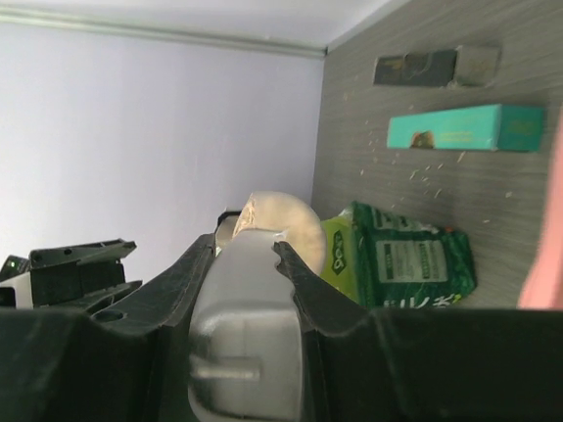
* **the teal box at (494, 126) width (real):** 4.0 cm
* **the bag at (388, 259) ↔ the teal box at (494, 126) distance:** 16.8 cm
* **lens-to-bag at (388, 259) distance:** 41.6 cm
